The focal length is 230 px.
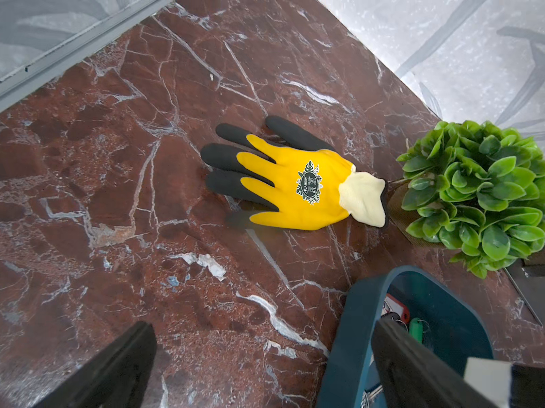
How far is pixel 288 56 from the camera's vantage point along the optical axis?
0.349m

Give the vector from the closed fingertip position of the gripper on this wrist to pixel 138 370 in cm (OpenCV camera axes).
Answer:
(-4.6, 0.8, -1.3)

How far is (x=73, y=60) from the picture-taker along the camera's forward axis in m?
0.221

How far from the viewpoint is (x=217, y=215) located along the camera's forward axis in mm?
238

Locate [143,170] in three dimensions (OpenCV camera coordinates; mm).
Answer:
(-128, -31, 220)

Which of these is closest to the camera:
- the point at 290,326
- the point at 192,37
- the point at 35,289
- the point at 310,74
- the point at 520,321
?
the point at 35,289

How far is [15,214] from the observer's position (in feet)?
0.565

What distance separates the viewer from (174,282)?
20.6 cm

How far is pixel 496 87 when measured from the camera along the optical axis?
0.433 meters

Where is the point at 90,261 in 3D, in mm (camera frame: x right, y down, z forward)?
(-152, 45, 185)

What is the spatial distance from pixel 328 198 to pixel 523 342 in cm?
41.4

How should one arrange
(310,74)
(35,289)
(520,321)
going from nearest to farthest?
1. (35,289)
2. (310,74)
3. (520,321)

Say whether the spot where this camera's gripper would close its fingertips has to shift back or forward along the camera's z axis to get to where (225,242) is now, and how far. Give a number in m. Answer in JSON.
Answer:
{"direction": "forward", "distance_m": 0.139}

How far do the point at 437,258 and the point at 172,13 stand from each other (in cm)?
49.2

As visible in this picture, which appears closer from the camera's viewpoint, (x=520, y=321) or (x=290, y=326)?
(x=290, y=326)

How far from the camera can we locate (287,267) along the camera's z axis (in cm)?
25.6

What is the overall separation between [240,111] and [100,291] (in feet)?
0.748

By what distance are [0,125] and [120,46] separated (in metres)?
0.133

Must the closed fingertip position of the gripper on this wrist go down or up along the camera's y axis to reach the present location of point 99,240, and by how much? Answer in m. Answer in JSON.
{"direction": "up", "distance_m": 0.021}

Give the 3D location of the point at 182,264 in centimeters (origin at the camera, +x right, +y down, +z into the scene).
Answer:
(-8.5, 5.3, 21.3)

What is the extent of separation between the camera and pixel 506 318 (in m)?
0.388

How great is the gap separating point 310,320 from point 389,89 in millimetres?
405

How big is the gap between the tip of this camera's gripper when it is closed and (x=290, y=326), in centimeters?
16.1

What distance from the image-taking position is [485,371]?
0.439ft

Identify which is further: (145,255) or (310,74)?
(310,74)

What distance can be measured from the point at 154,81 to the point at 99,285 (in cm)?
20.2
